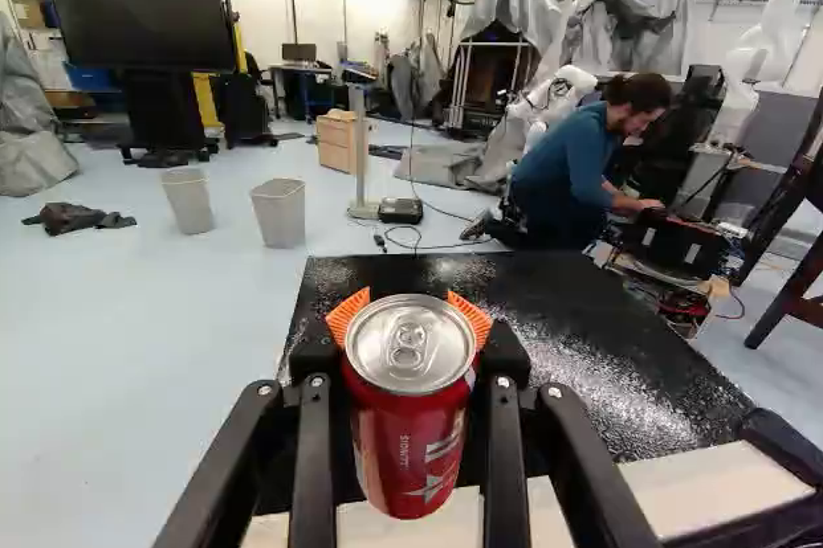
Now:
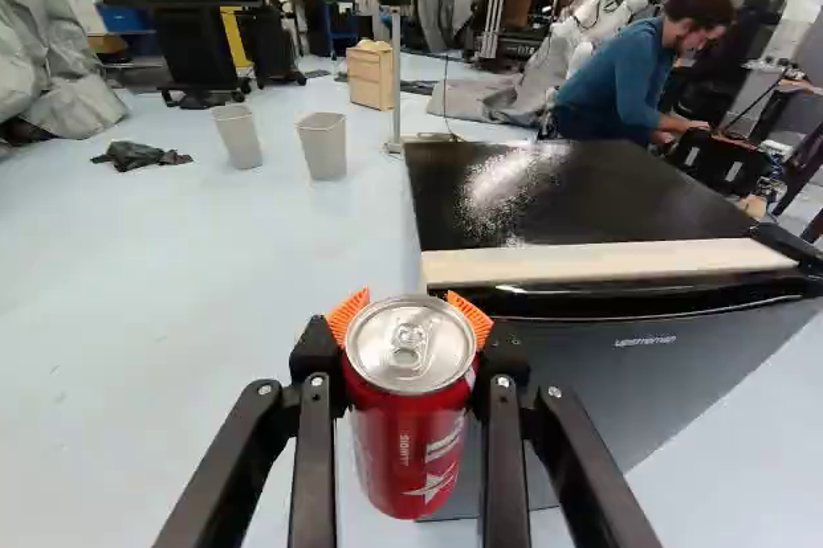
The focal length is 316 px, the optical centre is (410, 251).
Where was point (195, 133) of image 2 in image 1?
[143, 194]
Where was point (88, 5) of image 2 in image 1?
[56, 63]
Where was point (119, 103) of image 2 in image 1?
[71, 160]
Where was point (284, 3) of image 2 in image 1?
[263, 71]
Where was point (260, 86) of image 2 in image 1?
[229, 147]
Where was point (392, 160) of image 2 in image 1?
[355, 226]
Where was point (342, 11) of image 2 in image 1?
[319, 81]
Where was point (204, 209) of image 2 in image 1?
[135, 281]
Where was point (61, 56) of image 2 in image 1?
[13, 111]
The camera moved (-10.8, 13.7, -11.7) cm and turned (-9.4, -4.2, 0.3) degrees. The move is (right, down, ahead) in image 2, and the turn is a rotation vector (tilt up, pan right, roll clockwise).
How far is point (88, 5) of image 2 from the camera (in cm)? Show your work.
In image 1: (56, 63)
Lens distortion: too large to triangulate
Estimated depth ≈ 333.3 cm
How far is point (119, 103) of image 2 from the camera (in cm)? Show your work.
In image 1: (71, 160)
Lens distortion: too large to triangulate
Estimated depth ≈ 311.8 cm
